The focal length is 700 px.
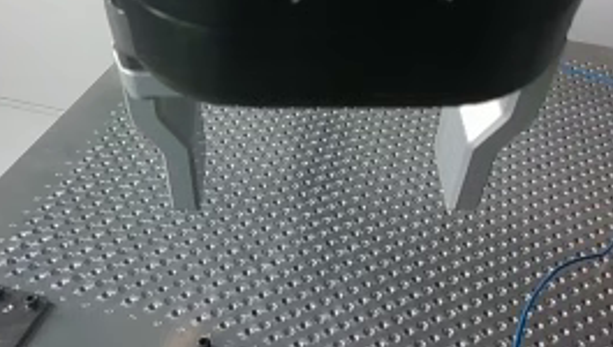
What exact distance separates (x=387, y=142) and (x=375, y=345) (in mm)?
286

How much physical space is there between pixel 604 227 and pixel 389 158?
216mm

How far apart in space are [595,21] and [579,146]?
75.4 cm

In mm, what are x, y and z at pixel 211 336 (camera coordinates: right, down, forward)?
(-73, 125, 537)

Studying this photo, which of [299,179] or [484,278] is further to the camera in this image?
[299,179]

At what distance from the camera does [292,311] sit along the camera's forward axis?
22.28 inches

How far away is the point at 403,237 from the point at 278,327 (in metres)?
0.16

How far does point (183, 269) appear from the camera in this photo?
59.0 cm

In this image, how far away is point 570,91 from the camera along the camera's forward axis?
904 mm

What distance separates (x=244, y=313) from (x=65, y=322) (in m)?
0.14

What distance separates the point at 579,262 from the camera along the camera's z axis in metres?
0.64

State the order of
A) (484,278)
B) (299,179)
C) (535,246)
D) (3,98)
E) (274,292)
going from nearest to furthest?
(274,292), (484,278), (535,246), (299,179), (3,98)

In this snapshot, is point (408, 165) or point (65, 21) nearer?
point (408, 165)

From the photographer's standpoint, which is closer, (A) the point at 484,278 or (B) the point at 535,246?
(A) the point at 484,278

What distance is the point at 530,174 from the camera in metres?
0.75

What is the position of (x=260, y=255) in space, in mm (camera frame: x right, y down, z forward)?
(-40, 72, 612)

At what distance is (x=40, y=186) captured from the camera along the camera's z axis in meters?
0.66

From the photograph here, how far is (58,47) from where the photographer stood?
1.81 m

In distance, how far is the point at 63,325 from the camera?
53.0cm

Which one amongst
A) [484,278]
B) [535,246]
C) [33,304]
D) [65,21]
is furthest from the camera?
[65,21]

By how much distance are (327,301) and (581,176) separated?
0.34 m

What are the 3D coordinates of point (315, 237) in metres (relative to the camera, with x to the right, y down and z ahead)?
(0.008, 0.058, 0.640)

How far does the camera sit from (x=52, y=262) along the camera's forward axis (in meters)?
0.58
